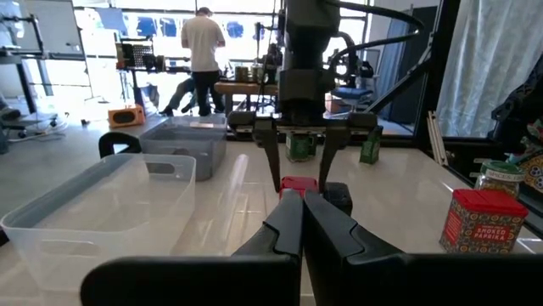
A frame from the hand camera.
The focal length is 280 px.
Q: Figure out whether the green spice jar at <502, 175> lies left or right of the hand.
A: Right.
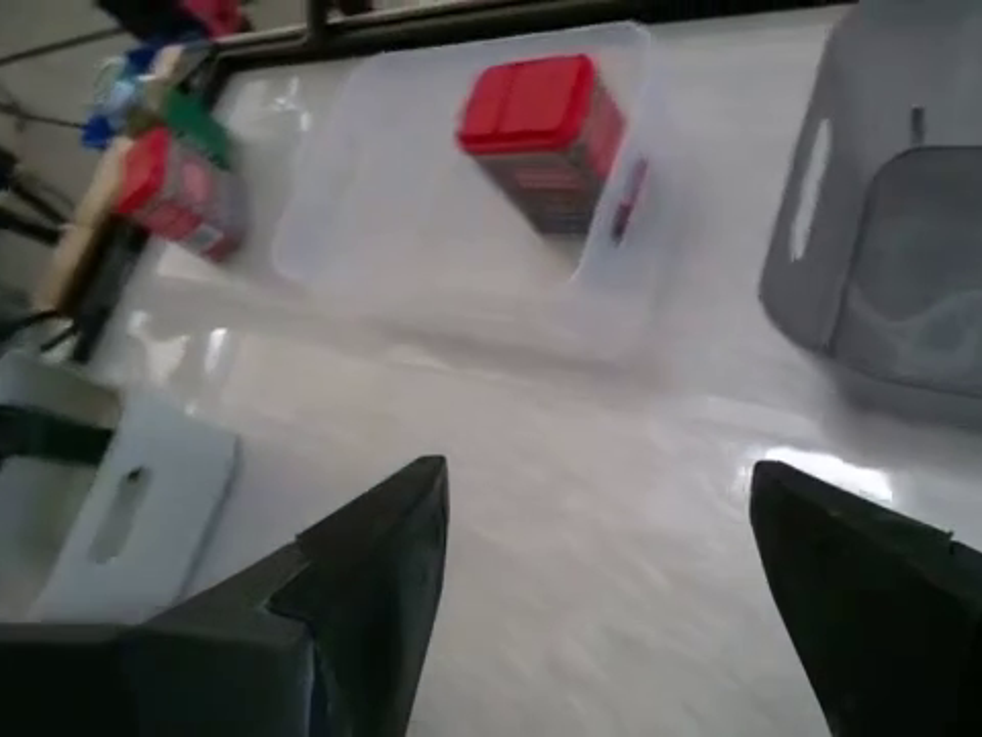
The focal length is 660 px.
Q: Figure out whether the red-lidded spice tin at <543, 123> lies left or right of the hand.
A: Left.
